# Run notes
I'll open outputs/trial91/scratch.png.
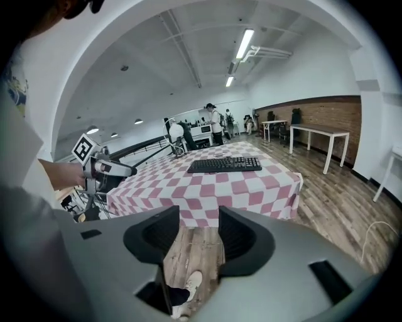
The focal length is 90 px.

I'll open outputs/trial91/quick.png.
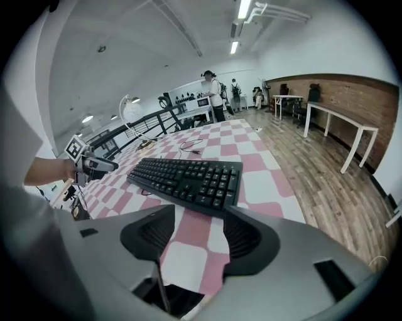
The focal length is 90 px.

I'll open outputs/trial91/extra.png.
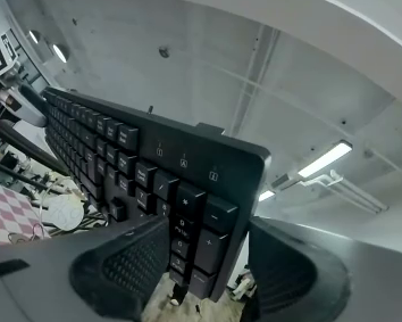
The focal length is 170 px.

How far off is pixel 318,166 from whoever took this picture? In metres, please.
2.391 m
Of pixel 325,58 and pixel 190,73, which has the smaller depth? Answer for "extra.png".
Pixel 325,58
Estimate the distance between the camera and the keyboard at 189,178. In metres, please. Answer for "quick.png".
0.251 m
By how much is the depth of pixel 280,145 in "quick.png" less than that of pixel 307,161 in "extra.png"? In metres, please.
1.849 m
